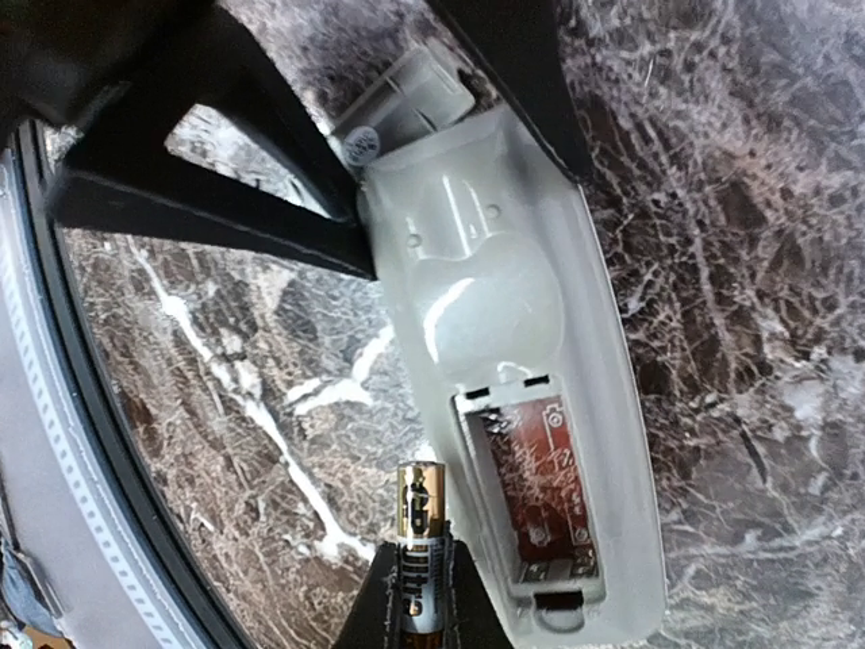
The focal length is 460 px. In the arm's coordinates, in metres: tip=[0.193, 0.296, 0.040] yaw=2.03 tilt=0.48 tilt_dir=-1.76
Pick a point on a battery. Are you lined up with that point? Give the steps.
Battery: at (422, 534)
Going straight down, the gripper lands at: (421, 560)
Offset right in the picture ~ 0.002 m
Offset up in the picture ~ 0.011 m
Picture right, in the arm's axes = (cos(yaw), sin(yaw)) = (cos(2.03), sin(2.03)) = (-0.443, 0.896)
Picture up, in the arm's axes = (-sin(yaw), cos(yaw)) = (-0.896, -0.443)
Move = offset right * picture right + offset up * picture up = 0.002 * (-0.443, 0.896) + 0.011 * (-0.896, -0.443) = (-0.011, -0.003) m
New position = tip + move = (0.193, 0.296) + (-0.011, -0.003) = (0.182, 0.293) m
Distance to move = sqrt((-0.011)**2 + (-0.003)**2) = 0.011 m
Lined up (within 0.02 m)? 0.011 < 0.02, so yes
